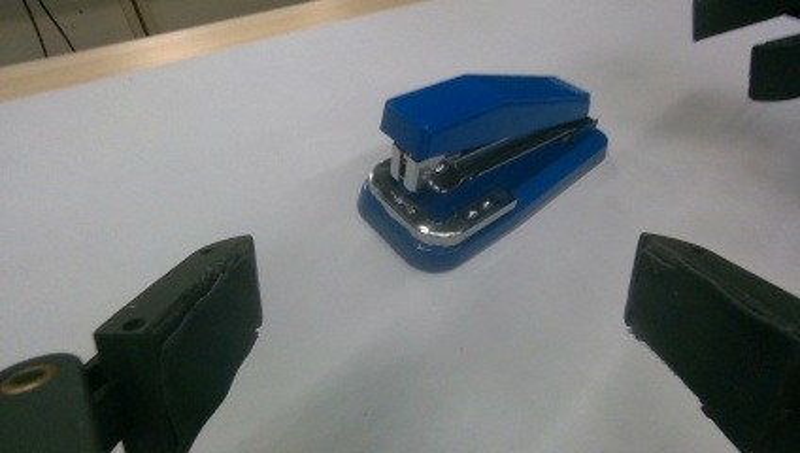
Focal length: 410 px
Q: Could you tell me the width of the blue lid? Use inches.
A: about 1.0 in
